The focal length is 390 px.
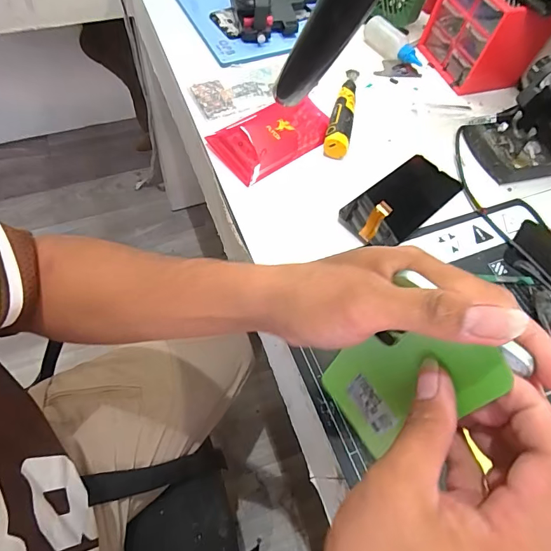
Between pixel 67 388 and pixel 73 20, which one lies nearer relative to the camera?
pixel 67 388

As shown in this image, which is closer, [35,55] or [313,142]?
[313,142]

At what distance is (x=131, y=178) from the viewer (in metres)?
1.394

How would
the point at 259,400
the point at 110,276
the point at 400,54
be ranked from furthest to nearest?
the point at 259,400
the point at 400,54
the point at 110,276

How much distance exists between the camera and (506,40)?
503mm

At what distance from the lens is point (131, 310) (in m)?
0.293

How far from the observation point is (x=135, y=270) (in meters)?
0.289

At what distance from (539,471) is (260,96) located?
497 millimetres

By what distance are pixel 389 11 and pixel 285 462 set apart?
1003 millimetres

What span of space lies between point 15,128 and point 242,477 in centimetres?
135.9

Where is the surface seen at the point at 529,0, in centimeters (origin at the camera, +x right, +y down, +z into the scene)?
(30.2, -32.8, 47.0)

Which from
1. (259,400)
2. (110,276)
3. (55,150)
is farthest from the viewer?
(55,150)

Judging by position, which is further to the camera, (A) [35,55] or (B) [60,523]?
(A) [35,55]

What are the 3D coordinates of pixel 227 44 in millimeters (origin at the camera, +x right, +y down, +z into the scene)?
(-72, -344, 564)

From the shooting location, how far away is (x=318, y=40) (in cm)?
14.6

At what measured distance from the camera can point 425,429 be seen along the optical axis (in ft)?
0.649

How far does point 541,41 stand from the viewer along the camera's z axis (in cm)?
52.0

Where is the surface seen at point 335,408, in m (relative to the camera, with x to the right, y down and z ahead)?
(0.050, 0.112, 0.345)

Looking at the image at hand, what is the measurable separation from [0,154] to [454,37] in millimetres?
1471

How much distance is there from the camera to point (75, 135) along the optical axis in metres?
1.417

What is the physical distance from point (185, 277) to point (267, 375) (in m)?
0.915

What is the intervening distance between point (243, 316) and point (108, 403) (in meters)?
0.317

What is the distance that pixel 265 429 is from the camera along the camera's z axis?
1.078 m
